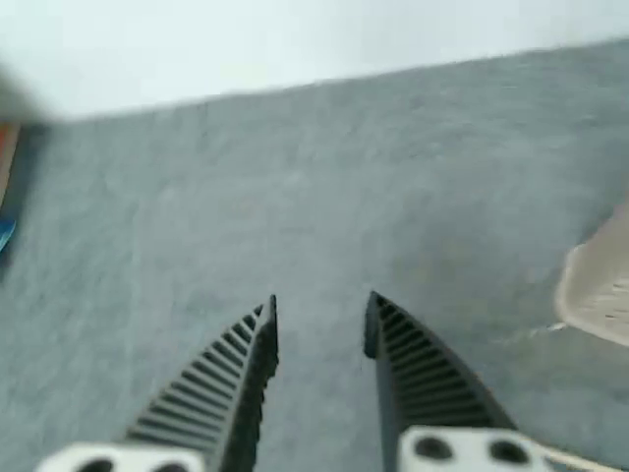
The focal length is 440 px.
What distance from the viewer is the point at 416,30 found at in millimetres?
438

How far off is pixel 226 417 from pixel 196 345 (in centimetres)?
30.0

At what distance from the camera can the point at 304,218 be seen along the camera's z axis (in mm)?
412

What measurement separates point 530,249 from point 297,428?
23.8 cm

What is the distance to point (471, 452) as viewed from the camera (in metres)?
0.071

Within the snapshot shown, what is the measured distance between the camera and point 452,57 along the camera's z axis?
1.525 feet

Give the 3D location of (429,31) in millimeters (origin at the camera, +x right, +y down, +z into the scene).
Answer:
(116, -201, 439)

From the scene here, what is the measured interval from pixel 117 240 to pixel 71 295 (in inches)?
2.47

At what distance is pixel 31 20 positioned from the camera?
1.343 feet

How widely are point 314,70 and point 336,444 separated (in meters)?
0.362

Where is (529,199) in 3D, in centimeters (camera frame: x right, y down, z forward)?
(19.1, -3.3, 39.2)

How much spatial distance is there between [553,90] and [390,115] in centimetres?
15.9

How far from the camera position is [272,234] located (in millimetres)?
408

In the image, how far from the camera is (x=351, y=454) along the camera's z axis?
323 mm

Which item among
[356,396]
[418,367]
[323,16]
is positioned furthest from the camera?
[323,16]

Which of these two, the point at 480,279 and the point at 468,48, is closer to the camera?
the point at 480,279

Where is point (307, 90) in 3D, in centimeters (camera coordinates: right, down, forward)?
(-0.6, -15.7, 47.8)

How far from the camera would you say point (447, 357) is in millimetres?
100

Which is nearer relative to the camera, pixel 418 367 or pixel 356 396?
pixel 418 367

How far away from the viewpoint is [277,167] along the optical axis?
0.440 m

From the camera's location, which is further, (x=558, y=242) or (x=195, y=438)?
(x=558, y=242)

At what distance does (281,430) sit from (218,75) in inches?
14.07

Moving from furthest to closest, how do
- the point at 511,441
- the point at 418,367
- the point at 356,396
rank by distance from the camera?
the point at 356,396 → the point at 418,367 → the point at 511,441
